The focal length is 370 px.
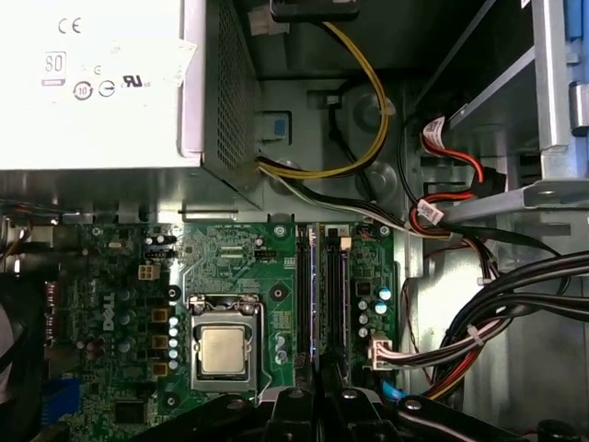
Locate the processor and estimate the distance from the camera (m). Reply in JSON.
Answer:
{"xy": [224, 350], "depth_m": 0.247}

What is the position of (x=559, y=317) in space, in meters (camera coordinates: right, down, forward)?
(0.195, 0.067, 0.265)

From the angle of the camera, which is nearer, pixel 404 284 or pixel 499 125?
pixel 499 125

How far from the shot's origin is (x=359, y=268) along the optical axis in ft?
0.83

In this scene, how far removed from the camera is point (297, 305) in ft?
0.81

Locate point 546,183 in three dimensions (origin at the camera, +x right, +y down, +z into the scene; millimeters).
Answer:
(78, -13, 112)

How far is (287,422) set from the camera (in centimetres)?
8.7

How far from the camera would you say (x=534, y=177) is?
25.6 centimetres

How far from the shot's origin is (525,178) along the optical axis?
0.837 feet

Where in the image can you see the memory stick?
[317,296]

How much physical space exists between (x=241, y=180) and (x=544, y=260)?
0.516ft

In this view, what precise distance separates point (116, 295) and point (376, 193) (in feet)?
0.66

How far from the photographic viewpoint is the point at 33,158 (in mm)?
119

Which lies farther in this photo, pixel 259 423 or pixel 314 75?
pixel 314 75

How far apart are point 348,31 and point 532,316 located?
0.771 ft

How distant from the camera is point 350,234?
253 mm

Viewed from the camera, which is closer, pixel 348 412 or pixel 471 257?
pixel 348 412

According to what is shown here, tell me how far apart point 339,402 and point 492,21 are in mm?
159

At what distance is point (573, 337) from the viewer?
263mm
